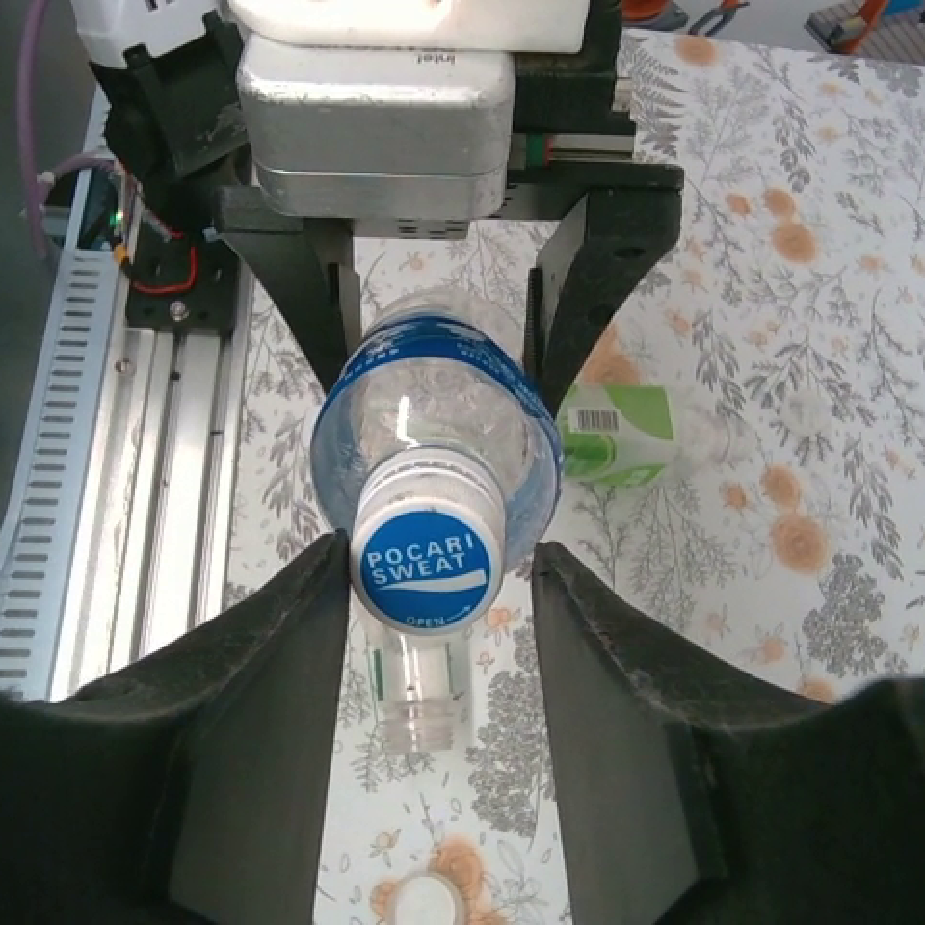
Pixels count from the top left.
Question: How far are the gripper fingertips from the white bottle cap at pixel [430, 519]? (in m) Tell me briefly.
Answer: The separation between the fingertips and the white bottle cap at pixel [430, 519] measures 0.013 m.

